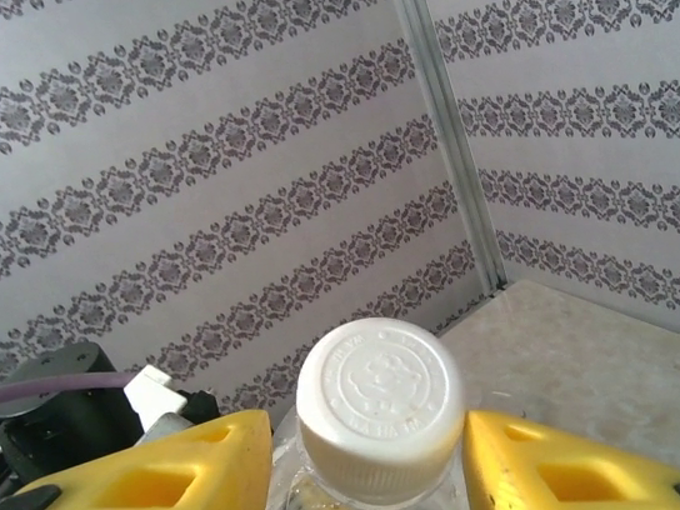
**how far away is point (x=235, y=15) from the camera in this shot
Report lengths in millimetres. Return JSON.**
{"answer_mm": 703}

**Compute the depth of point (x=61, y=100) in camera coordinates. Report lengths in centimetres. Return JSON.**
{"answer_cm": 63.6}

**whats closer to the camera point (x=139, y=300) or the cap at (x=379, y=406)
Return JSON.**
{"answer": "cap at (x=379, y=406)"}

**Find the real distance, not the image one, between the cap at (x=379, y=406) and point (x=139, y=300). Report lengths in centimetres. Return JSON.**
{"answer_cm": 71.0}

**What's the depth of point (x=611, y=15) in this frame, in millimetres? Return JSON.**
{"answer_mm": 553}

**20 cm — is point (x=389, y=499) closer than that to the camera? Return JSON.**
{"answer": true}

